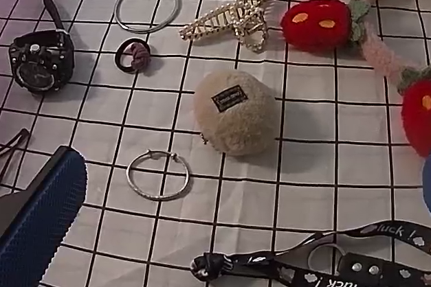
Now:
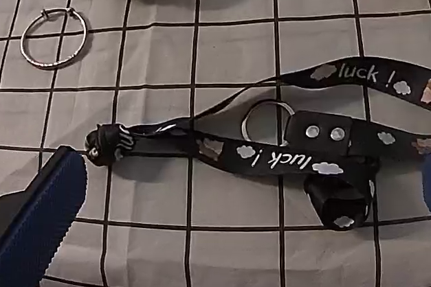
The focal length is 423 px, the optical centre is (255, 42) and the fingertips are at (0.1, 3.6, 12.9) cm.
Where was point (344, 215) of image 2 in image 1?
out of view
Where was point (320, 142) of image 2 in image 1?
[361, 274]
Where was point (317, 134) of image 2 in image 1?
[360, 269]
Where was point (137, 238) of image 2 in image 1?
out of view
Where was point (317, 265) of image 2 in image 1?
out of view
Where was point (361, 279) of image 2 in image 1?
out of view
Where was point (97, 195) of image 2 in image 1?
out of view
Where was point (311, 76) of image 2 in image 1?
[359, 231]
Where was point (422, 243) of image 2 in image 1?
out of view
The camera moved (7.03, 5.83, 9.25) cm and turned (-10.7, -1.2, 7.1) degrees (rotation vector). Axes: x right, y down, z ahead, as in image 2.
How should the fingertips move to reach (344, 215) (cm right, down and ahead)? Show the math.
Match in image 1: out of view, so can't triangulate
Estimated depth ~ 18.7 cm
Right of the camera ~ 4.3 cm
Down from the camera ~ 8.3 cm
From the fingertips = (right, down, depth) - fingertips = (4.3, 8.3, 18.7) - (0.1, 3.6, 12.9) = (4.2, 4.7, 5.8) cm
Would closing now pinch that exact spot? no
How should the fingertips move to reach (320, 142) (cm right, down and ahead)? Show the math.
Match in image 1: (361, 274)
Lens distortion: too large to triangulate
Estimated depth ~ 20.8 cm
Right of the camera ~ 3.3 cm
Down from the camera ~ 5.1 cm
From the fingertips = (right, down, depth) - fingertips = (3.3, 5.1, 20.8) - (0.1, 3.6, 12.9) = (3.2, 1.5, 7.9) cm
Would closing now pinch that exact spot? no
